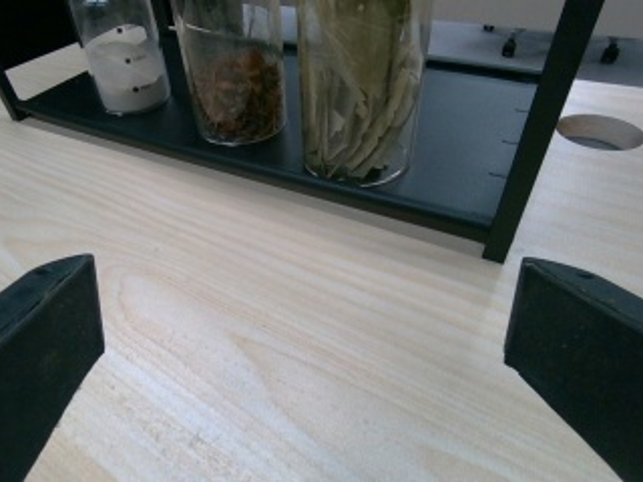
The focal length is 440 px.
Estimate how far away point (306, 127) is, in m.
0.24
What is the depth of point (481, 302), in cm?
19.1
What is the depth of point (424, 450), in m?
0.15
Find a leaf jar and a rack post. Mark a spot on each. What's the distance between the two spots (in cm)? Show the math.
Leaf jar: pixel (362, 85), depth ≈ 20.9 cm
Rack post: pixel (539, 129), depth ≈ 16.2 cm
Gap in the image plane ≈ 6.4 cm
Depth gap = 20.9 − 16.2 = 4.7 cm
Straight-line distance = √(gap in the image plane² + depth gap²) = √(6.4² + 4.7²) = 7.9 cm
